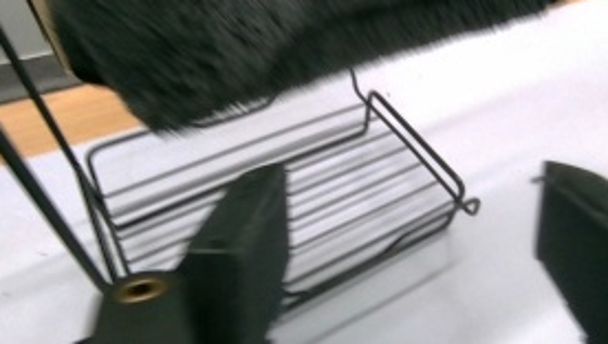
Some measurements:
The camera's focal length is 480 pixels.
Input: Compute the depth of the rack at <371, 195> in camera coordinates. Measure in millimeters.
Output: 341 mm
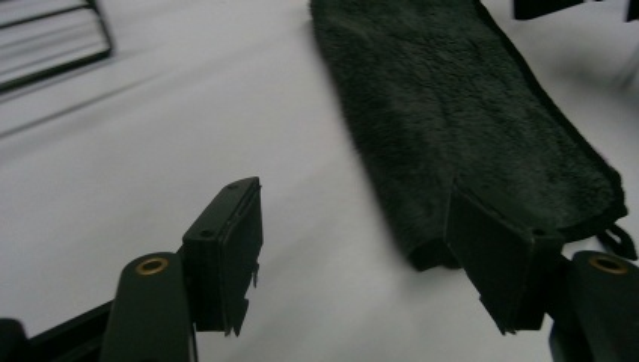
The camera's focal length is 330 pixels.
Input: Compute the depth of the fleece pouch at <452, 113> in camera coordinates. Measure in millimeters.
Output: 197 mm
